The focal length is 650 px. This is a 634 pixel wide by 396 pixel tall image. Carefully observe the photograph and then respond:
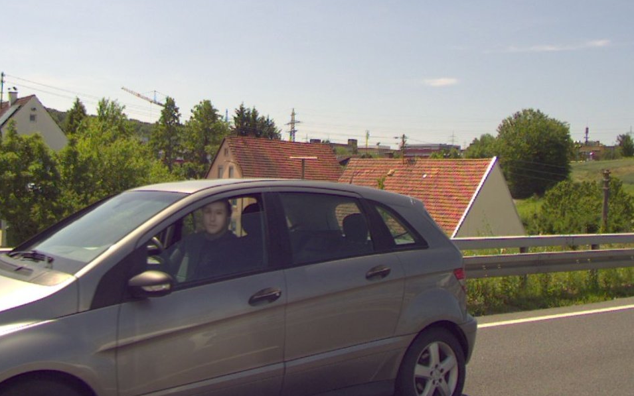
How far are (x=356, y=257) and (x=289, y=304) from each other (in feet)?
3.01

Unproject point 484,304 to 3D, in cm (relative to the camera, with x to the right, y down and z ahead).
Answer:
(118, 73, 496)

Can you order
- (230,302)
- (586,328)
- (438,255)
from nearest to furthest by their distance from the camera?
(230,302) → (438,255) → (586,328)

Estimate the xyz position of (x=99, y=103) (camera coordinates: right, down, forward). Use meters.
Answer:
(-11.21, -4.73, 32.51)

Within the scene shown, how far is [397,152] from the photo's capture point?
57.0 metres

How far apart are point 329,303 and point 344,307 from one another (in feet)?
0.41

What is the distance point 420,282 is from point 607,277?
345 inches

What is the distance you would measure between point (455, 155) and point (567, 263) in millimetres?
42703

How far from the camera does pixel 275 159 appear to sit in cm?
7054

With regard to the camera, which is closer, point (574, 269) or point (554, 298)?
point (554, 298)

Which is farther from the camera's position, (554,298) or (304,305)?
(554,298)

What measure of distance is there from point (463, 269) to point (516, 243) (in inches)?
27.7

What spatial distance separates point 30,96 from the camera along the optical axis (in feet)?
146

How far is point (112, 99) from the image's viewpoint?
32.0m

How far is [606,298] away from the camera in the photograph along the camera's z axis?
1065cm

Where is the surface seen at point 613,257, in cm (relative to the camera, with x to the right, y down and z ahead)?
(501, 99, 1217)

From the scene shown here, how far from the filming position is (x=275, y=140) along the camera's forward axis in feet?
238

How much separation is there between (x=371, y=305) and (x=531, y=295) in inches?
68.7

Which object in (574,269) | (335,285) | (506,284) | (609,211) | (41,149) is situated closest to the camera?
(335,285)

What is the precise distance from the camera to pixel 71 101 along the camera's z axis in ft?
185

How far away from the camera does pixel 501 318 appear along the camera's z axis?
5122 mm

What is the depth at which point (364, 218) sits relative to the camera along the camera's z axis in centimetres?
495

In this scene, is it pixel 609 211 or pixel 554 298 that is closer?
pixel 554 298
